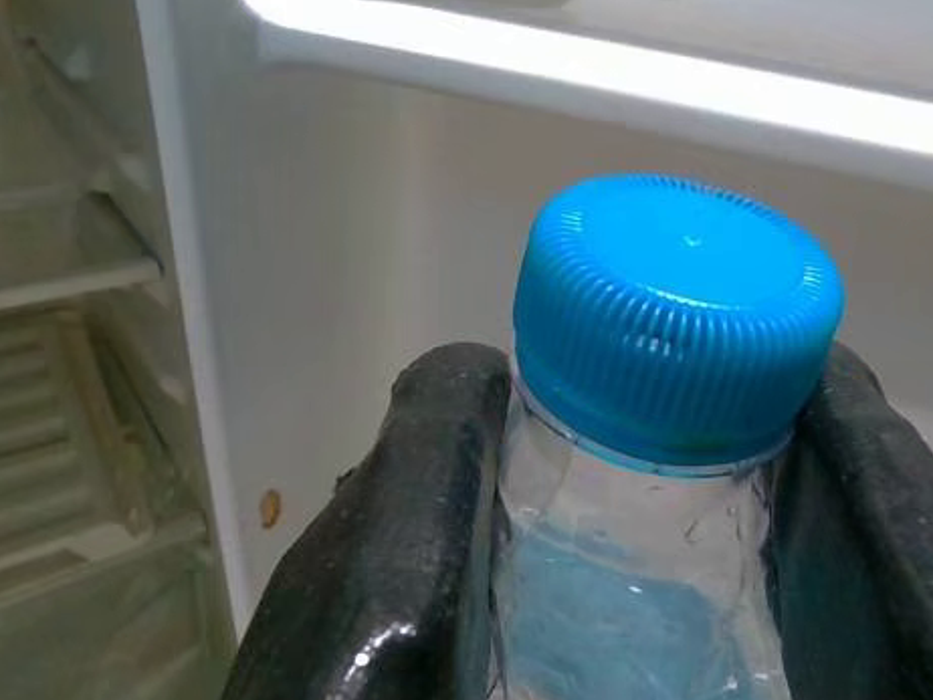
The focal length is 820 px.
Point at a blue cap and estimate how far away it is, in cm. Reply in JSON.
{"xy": [675, 315], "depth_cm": 6.9}
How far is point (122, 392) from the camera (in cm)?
55.3
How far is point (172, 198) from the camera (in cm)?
18.7
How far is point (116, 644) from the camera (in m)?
0.517
